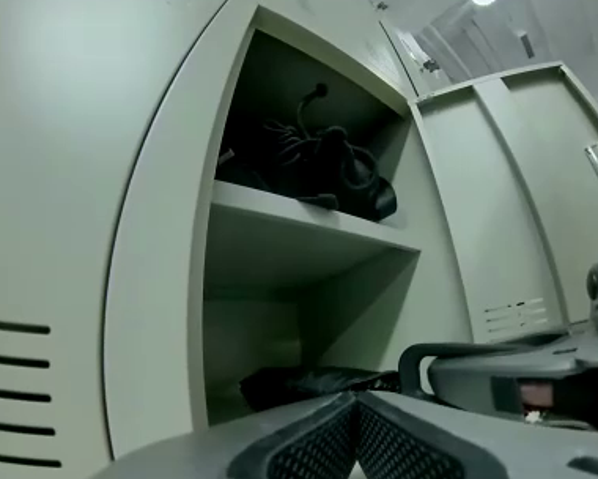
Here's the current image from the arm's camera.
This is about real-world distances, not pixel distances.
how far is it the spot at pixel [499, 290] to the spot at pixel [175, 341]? I'd say 27.5 centimetres.
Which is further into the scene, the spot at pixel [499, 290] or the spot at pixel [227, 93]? The spot at pixel [499, 290].
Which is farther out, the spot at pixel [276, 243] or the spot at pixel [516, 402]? I think the spot at pixel [276, 243].
